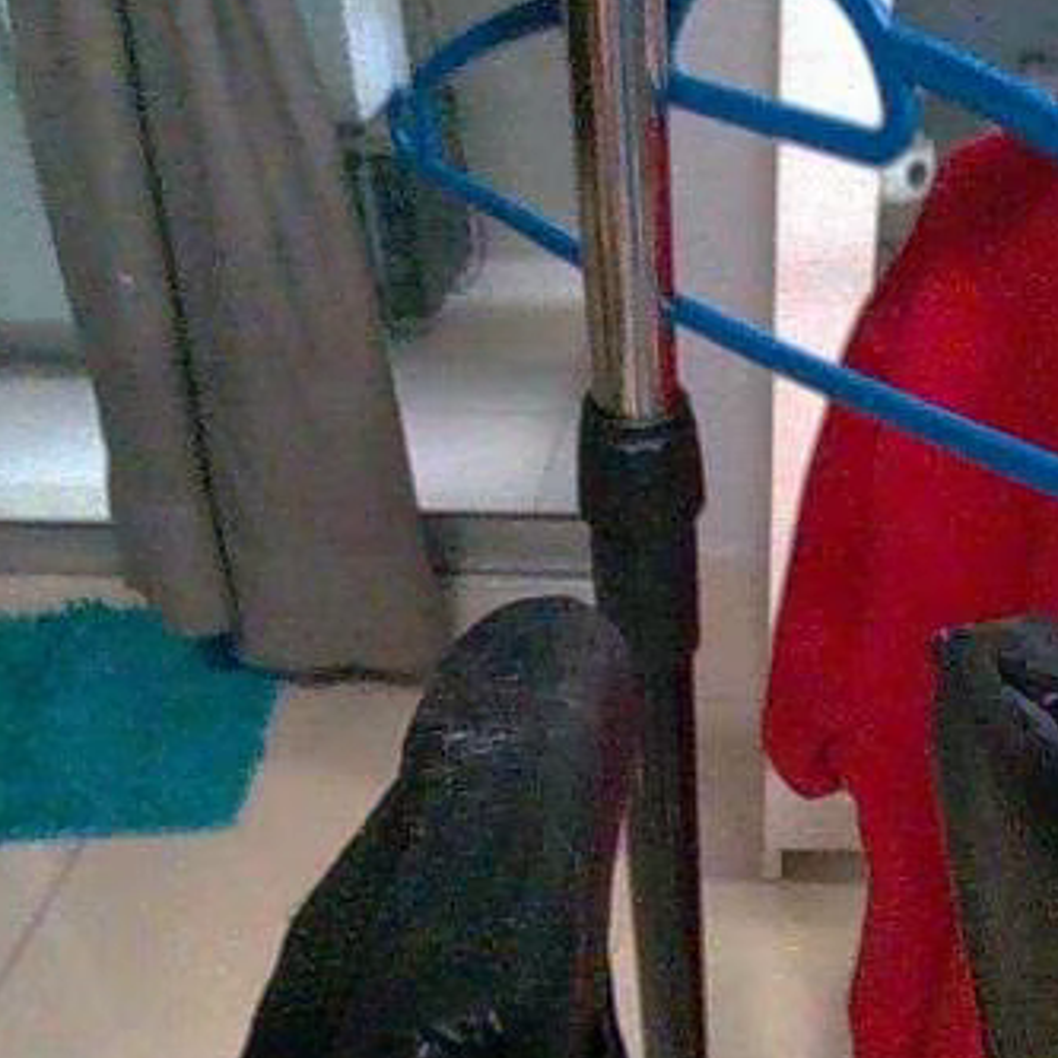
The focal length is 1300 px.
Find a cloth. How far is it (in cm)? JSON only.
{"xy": [173, 93], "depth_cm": 101.4}
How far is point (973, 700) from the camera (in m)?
0.087
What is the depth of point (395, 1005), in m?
0.060
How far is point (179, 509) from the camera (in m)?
1.207
